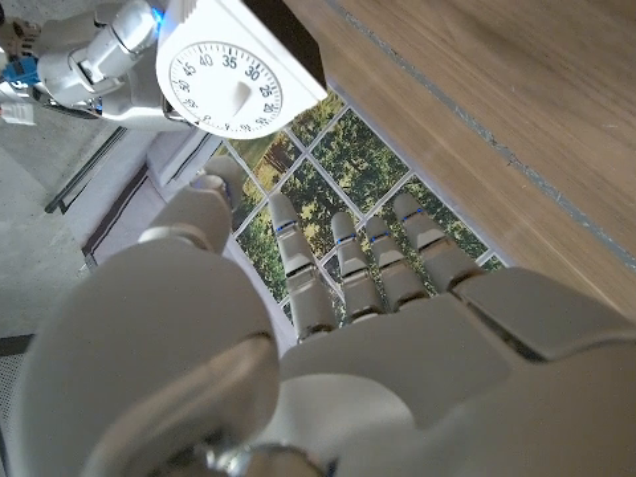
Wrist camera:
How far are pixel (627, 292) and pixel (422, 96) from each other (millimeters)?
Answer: 272 mm
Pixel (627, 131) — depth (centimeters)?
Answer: 15.9 cm
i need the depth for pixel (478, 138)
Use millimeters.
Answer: 300 mm
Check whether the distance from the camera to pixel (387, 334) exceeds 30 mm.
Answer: yes
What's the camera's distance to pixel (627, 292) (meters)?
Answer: 0.261 m
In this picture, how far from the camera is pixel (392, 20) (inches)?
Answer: 11.2 in
